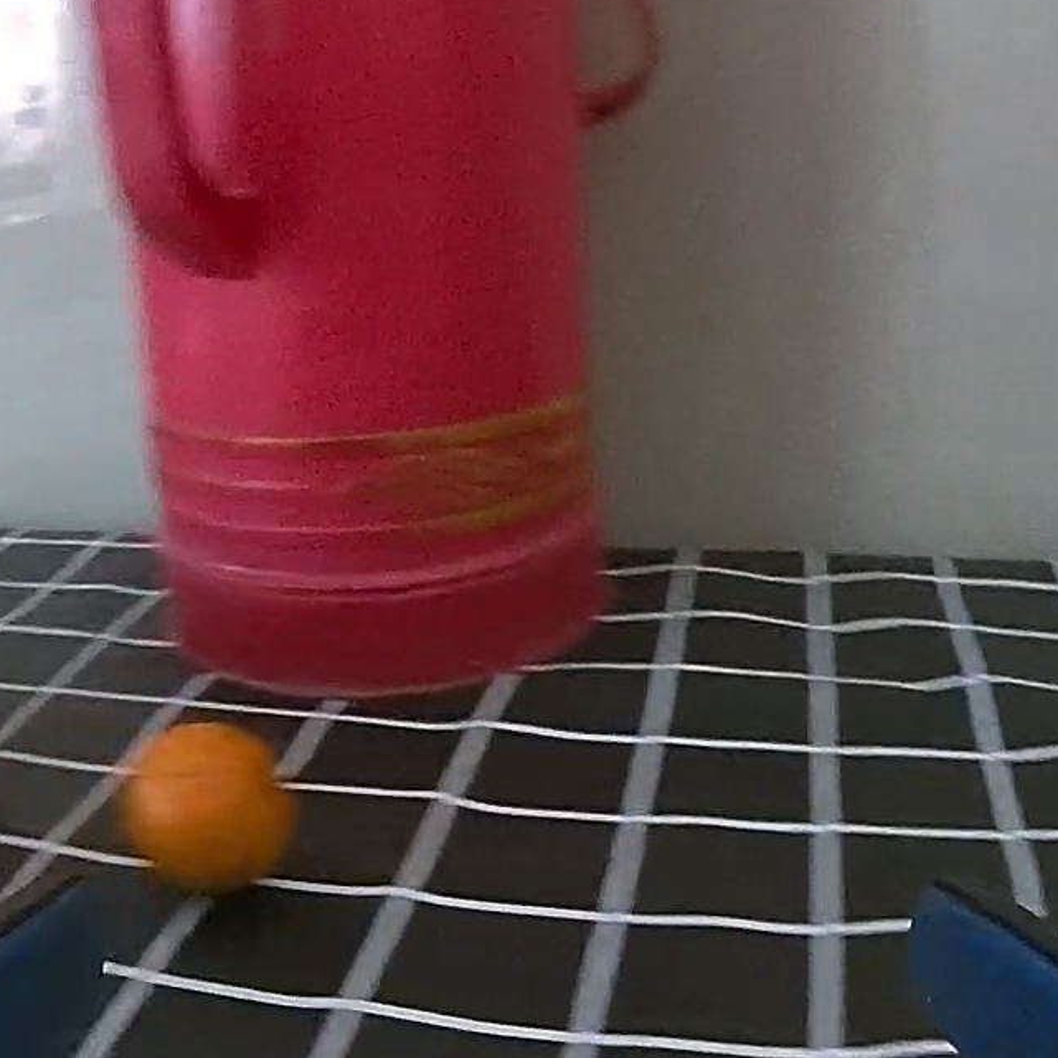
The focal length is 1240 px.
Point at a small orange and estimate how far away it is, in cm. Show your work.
Position in the image: (203, 806)
Edges: (171, 725), (236, 891)
Span in the image = √((236 − 171)² + (891 − 725)²) = 178 px
Physical span ≈ 3.9 cm
Depth = focal length × physical span / span in the image = 1240 × 3.9 / 178 = 27.2 cm
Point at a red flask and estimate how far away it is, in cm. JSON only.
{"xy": [365, 141], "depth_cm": 30.5}
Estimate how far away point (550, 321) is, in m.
0.35
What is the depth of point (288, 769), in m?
0.32
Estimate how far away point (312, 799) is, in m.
0.31
